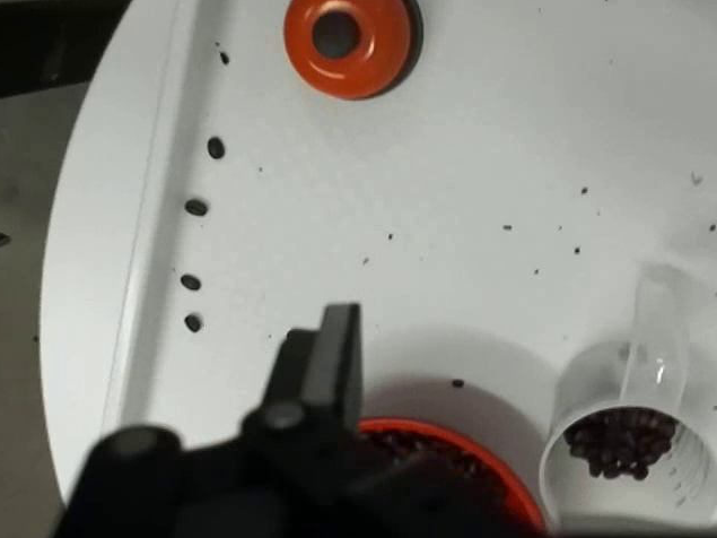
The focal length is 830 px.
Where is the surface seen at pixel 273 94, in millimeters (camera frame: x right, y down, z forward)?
(-47, -97, 464)

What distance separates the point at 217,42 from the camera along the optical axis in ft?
1.514

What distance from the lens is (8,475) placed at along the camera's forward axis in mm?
1618

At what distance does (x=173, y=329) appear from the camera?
527 mm

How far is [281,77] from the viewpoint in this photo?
46.0cm

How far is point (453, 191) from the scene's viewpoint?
457 millimetres

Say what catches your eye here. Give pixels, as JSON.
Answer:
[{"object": "clear jug", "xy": [597, 382]}]

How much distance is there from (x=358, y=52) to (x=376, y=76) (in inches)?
0.64

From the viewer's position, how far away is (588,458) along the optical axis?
452 millimetres

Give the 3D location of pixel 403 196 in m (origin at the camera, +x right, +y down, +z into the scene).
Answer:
(0.026, -0.041, 0.465)

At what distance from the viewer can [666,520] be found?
44.5 centimetres

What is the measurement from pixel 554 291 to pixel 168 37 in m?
0.252

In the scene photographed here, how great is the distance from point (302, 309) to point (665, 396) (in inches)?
8.75

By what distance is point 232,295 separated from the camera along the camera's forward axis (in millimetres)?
510

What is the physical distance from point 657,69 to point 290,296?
24.4 centimetres
